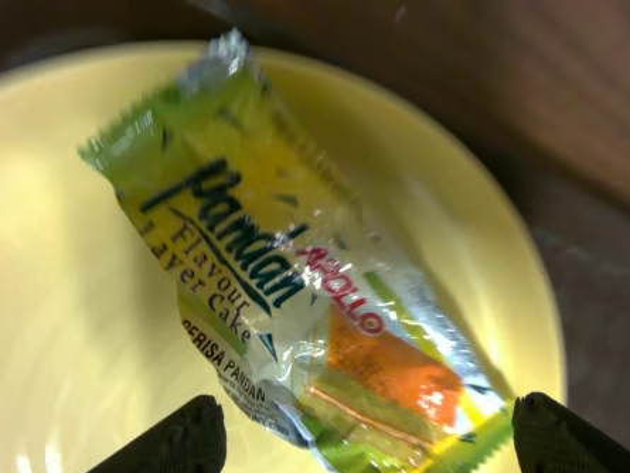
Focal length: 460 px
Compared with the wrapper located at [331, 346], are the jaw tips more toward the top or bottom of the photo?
The jaw tips are nearer the bottom of the photo than the wrapper located at [331, 346].
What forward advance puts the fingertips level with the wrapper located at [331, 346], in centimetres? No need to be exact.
About 3 cm along the axis.
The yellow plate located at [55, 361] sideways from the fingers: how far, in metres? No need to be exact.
0.07 m to the left to line up with the yellow plate located at [55, 361].
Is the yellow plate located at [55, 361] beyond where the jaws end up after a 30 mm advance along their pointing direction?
Nope.
